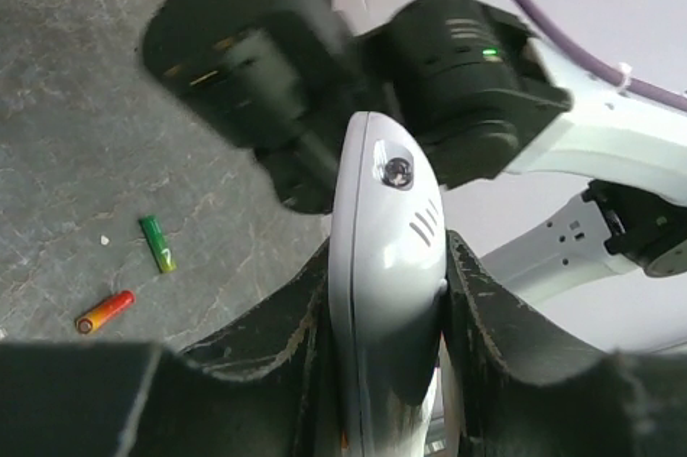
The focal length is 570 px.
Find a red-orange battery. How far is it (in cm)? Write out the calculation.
Position in the image: (93, 320)
Edges: (77, 330), (131, 294)
Size in the image = √((131 − 77)² + (330 − 294)²) = 65 px
True size ≈ 3.9 cm
Distance = focal length × true size / size in the image = 570 × 3.9 / 65 = 34.2 cm
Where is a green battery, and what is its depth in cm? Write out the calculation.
Position in the image: (151, 226)
Edges: (146, 217), (169, 271)
Size in the image = √((169 − 146)² + (271 − 217)²) = 59 px
True size ≈ 4.2 cm
Distance = focal length × true size / size in the image = 570 × 4.2 / 59 = 40.6 cm
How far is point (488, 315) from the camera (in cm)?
9.0
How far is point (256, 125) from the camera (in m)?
0.224
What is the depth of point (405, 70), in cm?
25.3
